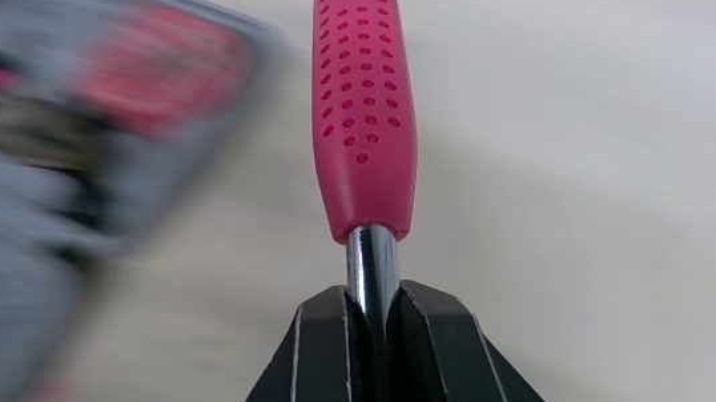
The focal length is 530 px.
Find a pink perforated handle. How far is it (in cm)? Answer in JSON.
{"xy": [363, 117], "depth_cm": 10.4}
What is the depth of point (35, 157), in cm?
17.9
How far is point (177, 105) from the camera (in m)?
0.190
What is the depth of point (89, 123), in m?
0.190
